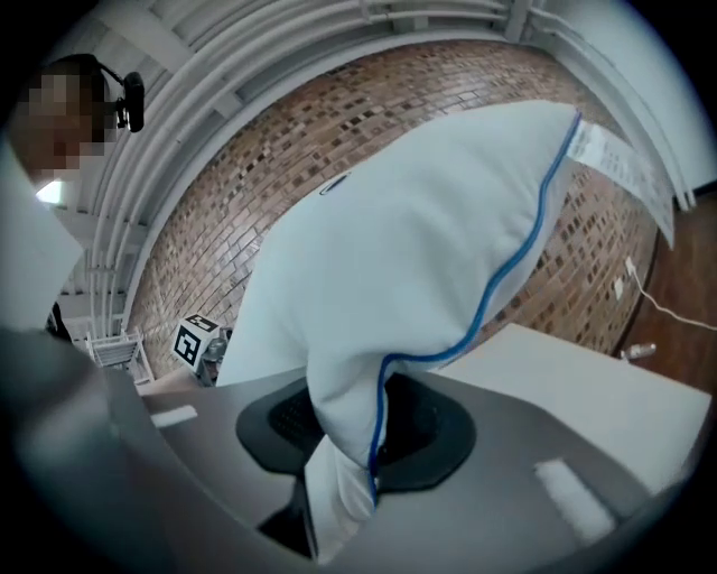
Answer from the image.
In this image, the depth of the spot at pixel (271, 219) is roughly 0.634 m.
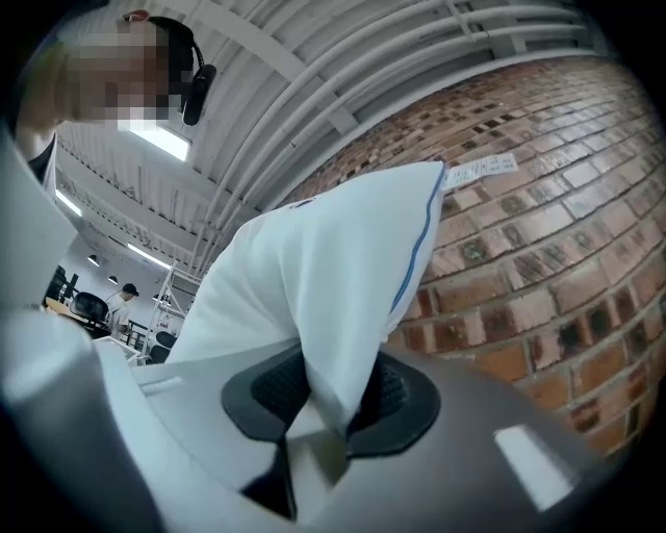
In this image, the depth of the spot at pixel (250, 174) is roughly 1.150 m.
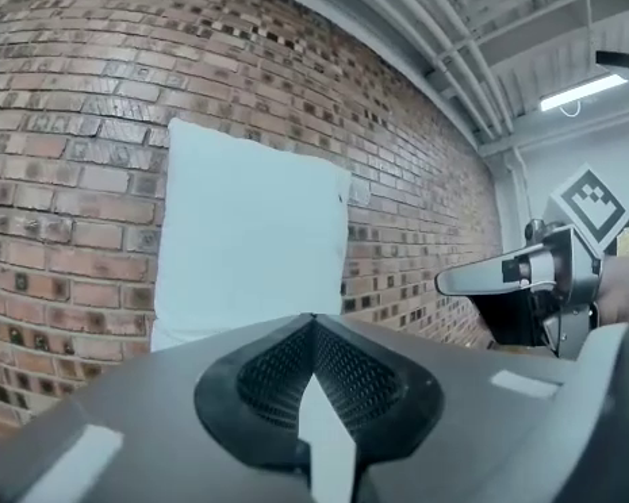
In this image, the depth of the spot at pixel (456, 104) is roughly 1.670 m.
